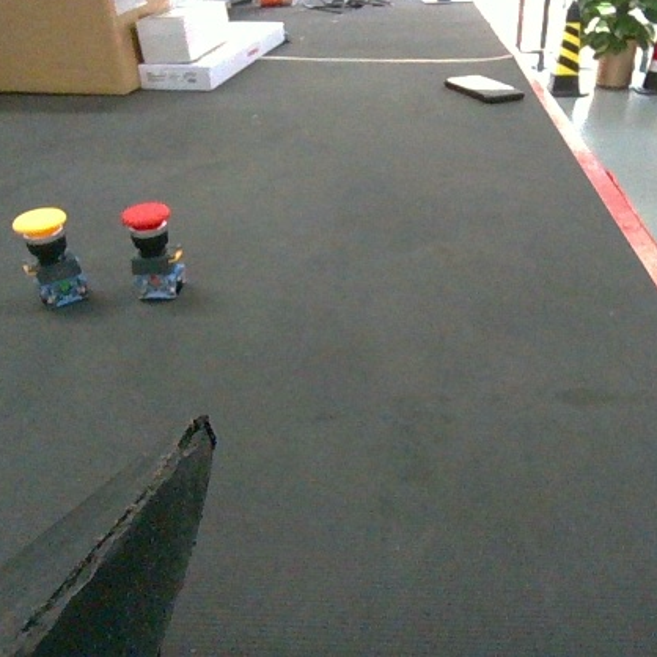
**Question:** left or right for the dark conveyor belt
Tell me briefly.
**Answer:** The dark conveyor belt? right.

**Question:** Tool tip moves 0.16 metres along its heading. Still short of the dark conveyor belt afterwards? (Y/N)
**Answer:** Y.

